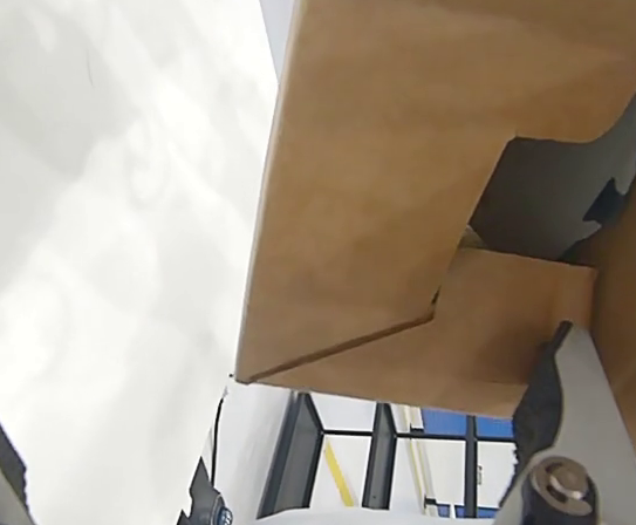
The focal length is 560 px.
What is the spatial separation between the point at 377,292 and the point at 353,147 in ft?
0.11

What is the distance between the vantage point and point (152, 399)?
1.282 ft

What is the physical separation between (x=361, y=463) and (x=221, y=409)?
156.5 centimetres

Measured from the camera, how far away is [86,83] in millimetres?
332

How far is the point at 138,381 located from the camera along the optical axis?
374 mm

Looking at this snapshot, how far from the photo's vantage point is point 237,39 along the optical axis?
22.56 inches

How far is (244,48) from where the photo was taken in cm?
59.2

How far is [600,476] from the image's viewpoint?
0.09m

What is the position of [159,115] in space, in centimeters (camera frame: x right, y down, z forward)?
(-11.9, -11.0, 41.9)

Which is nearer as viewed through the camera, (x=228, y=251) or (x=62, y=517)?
(x=62, y=517)

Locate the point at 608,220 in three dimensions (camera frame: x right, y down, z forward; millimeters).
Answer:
(64, -9, 128)

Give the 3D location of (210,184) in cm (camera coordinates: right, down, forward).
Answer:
(-9.6, -7.0, 50.2)

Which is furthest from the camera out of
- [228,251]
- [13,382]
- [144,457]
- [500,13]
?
[228,251]

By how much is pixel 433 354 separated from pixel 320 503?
2668 millimetres

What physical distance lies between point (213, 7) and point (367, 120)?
489mm

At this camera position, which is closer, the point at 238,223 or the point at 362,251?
the point at 362,251

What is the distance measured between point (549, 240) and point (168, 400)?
34.2cm

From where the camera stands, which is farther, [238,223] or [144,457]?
[238,223]

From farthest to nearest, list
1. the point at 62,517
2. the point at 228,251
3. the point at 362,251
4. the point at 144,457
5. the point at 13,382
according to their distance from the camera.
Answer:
the point at 228,251 > the point at 144,457 > the point at 62,517 > the point at 13,382 > the point at 362,251

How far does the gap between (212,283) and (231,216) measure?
80 mm

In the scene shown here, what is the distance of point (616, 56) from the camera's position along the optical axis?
83 millimetres

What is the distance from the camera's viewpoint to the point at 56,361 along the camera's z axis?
29.4 centimetres

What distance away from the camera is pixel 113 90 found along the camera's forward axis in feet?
1.18
